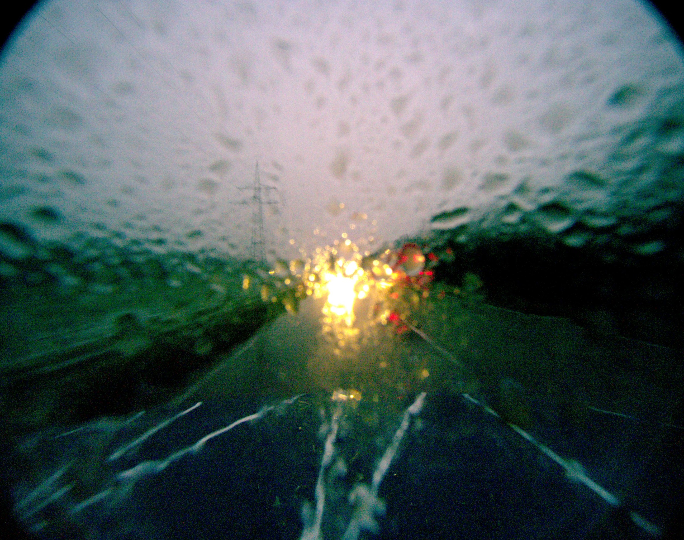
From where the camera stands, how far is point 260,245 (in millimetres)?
64490

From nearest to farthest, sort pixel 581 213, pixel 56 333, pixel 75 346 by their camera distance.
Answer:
pixel 75 346 → pixel 56 333 → pixel 581 213

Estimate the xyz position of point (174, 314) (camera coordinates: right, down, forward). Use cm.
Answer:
(-1276, 315, 1812)

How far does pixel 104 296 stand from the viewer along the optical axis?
32.2 m

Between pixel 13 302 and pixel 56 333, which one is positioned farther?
pixel 13 302

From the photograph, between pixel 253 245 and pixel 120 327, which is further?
pixel 253 245

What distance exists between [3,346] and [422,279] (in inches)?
760

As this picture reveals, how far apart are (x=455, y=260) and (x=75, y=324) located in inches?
1123

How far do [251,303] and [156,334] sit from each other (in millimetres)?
9498

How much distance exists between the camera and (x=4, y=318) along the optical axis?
17.9 metres

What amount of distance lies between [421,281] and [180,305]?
22.3 m

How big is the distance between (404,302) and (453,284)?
12633 mm

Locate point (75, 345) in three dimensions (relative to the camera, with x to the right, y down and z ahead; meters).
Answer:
(-12.27, 3.32, 11.01)

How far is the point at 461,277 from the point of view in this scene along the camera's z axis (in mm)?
21337

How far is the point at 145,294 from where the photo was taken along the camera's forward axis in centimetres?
3570

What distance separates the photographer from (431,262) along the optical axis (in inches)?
443

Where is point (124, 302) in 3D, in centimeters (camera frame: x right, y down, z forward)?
(-2331, 317, 2562)

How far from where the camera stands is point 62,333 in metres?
12.9

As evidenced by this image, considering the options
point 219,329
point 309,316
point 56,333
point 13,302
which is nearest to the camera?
point 219,329

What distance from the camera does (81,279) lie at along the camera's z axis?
79404 mm

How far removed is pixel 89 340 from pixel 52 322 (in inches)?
307

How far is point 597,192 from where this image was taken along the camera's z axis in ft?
41.3

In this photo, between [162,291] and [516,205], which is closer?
[516,205]
